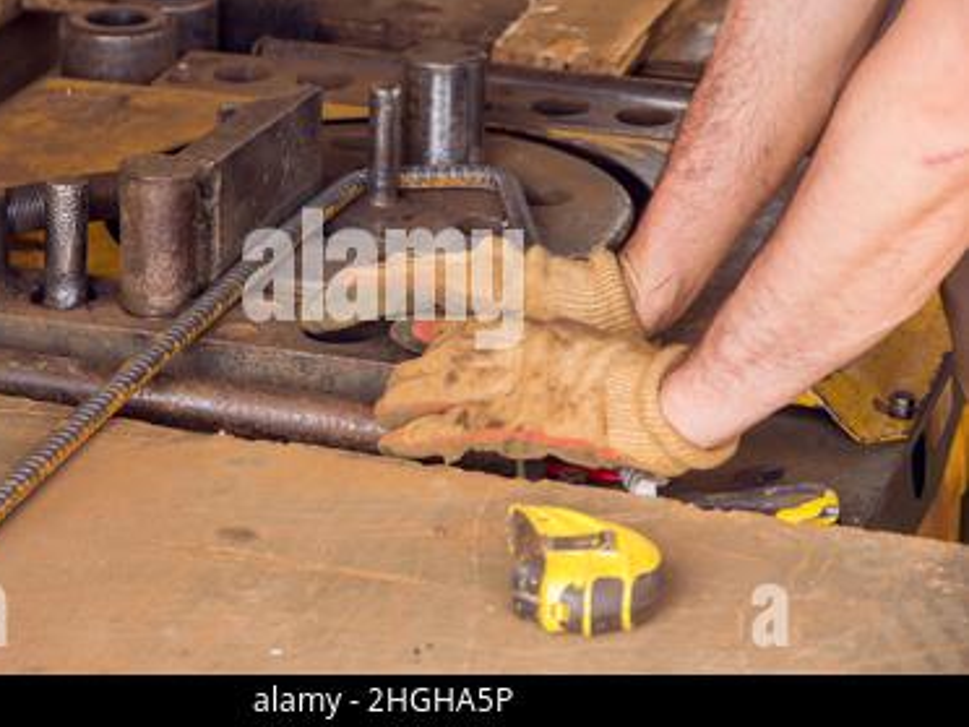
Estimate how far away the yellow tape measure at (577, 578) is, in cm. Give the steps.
Edges: (511, 570), (664, 570)
Physical size ≈ 8.2 cm
Apparent size = 664 − 511 = 153 px
Focal length ≈ 3160 px
Distance from the camera = focal length × physical size ÷ apparent size = 3160 × 8.2 ÷ 153 = 169.4 cm
